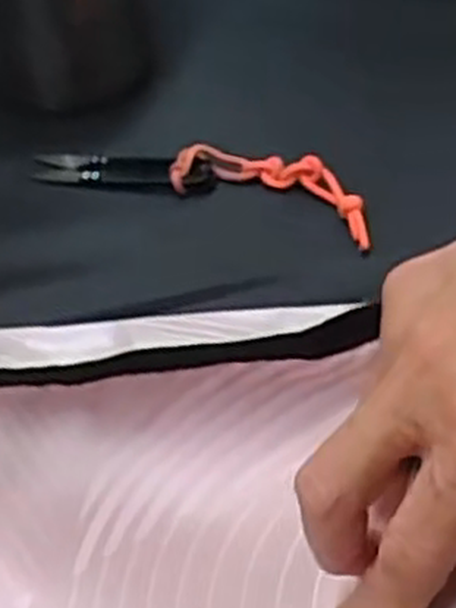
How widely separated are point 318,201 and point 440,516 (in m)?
0.268

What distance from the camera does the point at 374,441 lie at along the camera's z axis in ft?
0.805

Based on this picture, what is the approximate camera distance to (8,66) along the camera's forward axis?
0.579 m

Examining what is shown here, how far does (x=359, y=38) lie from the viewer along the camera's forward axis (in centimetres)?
60.5

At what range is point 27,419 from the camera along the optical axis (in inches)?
12.51

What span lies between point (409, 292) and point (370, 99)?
1.210 ft

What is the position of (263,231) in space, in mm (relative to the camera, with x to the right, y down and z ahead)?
(18, -35, 484)

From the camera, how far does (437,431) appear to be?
0.238m

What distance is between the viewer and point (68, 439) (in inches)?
12.50

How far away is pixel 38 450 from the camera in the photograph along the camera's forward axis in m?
0.317

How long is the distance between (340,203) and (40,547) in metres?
0.237

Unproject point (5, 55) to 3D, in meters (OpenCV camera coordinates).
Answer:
(-0.124, -0.139, 0.574)

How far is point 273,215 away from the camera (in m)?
0.489

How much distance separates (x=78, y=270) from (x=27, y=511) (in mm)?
193

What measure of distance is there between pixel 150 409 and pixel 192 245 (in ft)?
0.576

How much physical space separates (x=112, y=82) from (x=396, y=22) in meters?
0.173

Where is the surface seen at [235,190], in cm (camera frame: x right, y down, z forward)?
(0.4, -5.7, 50.1)

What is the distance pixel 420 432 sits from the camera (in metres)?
0.243
